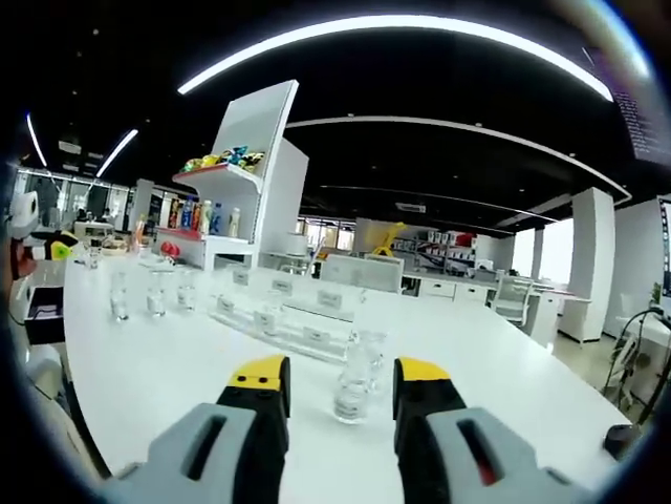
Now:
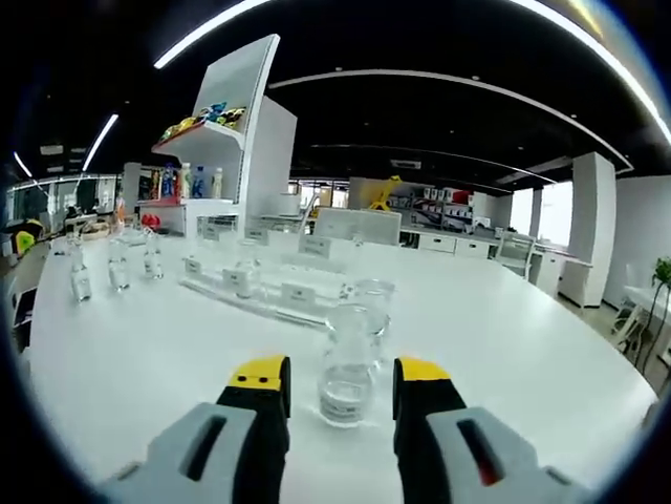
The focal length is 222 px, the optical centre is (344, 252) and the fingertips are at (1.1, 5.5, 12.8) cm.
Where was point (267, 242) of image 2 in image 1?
[291, 293]
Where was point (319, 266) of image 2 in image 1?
[332, 314]
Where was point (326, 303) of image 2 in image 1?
[338, 344]
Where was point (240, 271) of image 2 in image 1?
[269, 314]
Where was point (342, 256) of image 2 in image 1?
[350, 307]
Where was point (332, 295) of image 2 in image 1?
[343, 338]
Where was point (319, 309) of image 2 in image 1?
[332, 348]
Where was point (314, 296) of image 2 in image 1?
[329, 339]
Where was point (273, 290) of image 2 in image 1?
[295, 331]
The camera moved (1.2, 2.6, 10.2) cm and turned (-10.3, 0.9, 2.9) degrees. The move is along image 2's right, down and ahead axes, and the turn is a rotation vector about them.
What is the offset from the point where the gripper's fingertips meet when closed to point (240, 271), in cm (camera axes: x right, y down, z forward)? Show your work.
In image 1: (269, 314)
Lens distortion: too large to triangulate
Depth: about 31.2 cm
Right of the camera: about -15.9 cm
Down from the camera: about 2.9 cm
From the fingertips = (right, down, depth) - fingertips = (-15.9, 2.9, 31.2) - (1.1, 5.5, 12.8) = (-17.0, -2.6, 18.4) cm
If I closed now, would that point be between the fingertips? no
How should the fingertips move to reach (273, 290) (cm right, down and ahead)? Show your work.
In image 1: (295, 331)
Lens distortion: small
Corrected for the turn = (295, 331) rotated by (10.3, -0.9, -2.9) degrees = (297, 291)
Disparity in x = 297 - 273 = 24 px
Pixels from centre = 297 - 344 = -47 px
Depth = (focal length * move right - pixels from centre * move ahead) / disparity = (222 * 1.2 - (-47) * 10.2) / 24 = (266.4 - (-479.4)) / 24 = 745.8 / 24 = 31.1 cm
Right of the camera: about -10.5 cm
Down from the camera: about 5.5 cm
From the fingertips = (right, down, depth) - fingertips = (-10.5, 5.5, 31.1) - (1.1, 5.5, 12.8) = (-11.6, 0.0, 18.3) cm
If I closed now, would that point be between the fingertips? no
